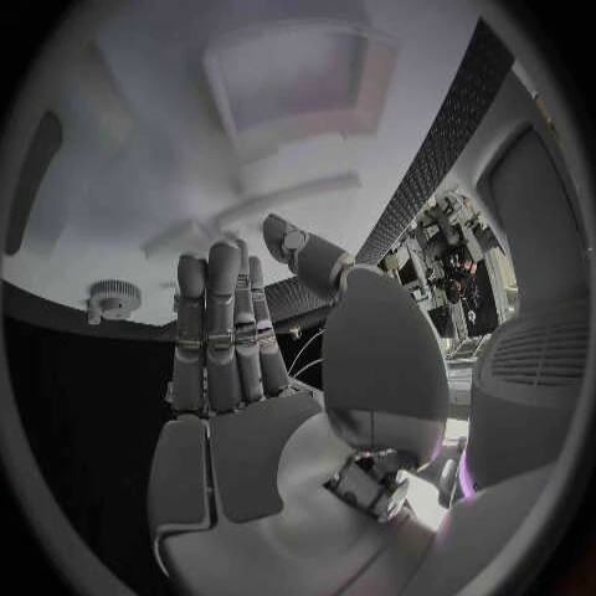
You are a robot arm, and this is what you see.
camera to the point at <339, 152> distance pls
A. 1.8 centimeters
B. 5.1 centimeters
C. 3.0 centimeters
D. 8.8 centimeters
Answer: D
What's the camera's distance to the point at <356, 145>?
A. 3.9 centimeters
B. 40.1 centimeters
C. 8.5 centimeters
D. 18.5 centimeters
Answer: C
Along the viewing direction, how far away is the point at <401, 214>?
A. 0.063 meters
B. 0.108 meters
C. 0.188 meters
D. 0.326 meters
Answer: C
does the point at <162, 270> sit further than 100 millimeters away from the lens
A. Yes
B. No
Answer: A
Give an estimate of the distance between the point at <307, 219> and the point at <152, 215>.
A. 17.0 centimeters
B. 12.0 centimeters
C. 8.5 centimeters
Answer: B
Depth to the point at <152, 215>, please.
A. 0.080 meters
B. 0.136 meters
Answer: A
